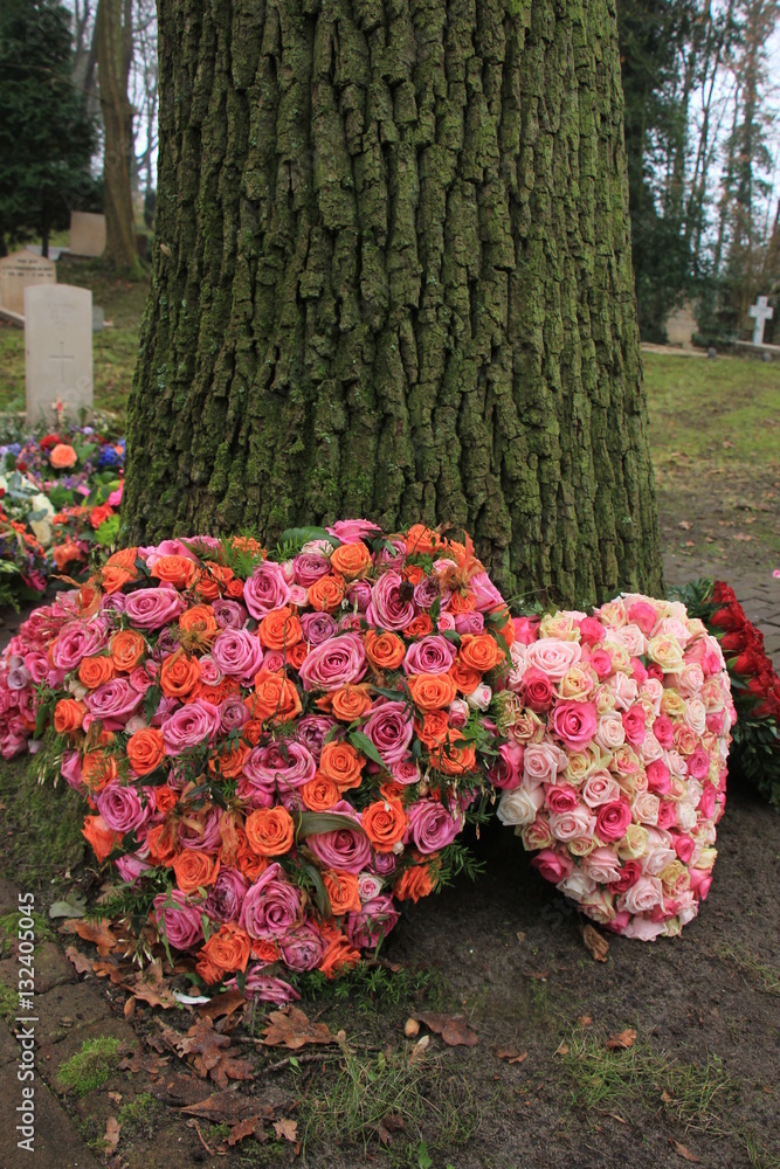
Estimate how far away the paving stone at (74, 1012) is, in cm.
197.5
